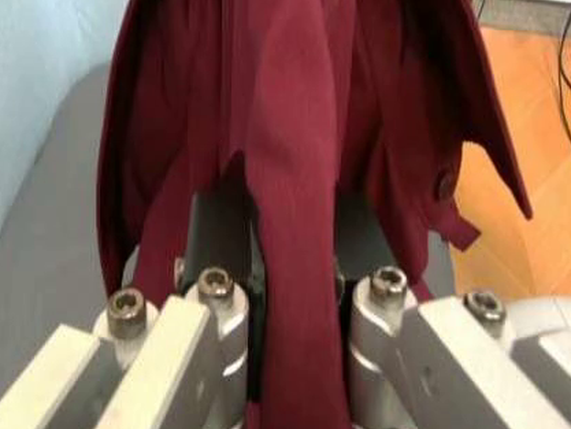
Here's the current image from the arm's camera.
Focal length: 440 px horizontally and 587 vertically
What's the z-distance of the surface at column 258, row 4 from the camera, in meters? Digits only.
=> 0.117
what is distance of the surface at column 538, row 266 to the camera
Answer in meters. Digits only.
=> 1.115
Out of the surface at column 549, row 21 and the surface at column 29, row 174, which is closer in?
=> surface at column 29, row 174
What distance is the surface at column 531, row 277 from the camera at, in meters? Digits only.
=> 1.100
